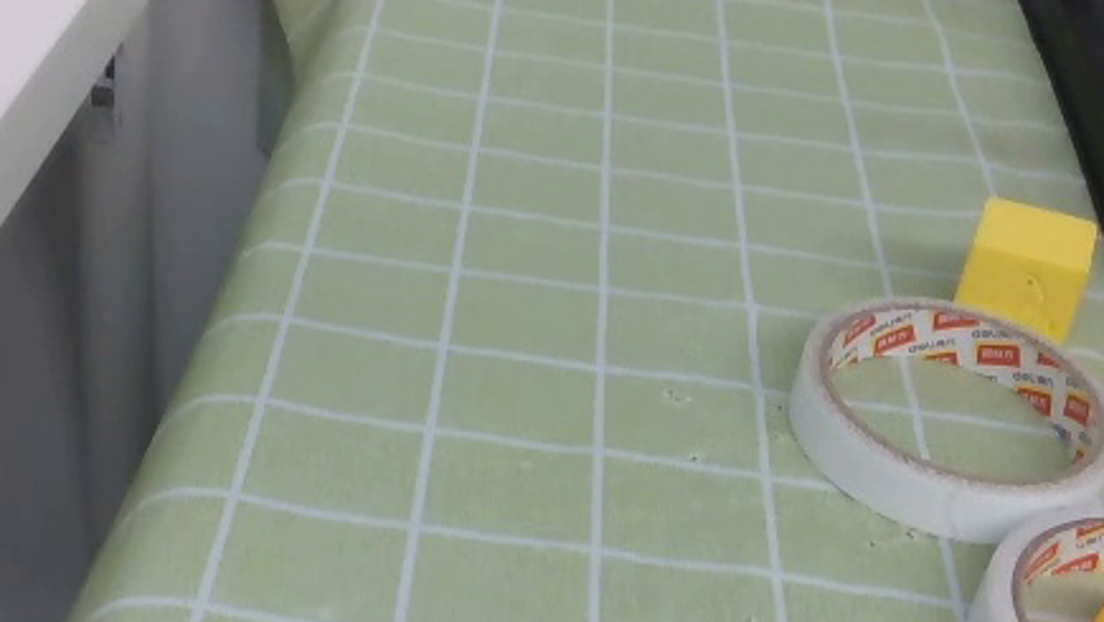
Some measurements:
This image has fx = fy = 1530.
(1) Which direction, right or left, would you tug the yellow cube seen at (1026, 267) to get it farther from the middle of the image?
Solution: right
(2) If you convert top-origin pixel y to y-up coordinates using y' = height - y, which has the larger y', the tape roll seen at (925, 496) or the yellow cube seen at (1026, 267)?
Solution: the yellow cube
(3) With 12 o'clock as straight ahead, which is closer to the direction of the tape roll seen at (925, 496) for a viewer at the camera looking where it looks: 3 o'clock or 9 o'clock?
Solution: 3 o'clock
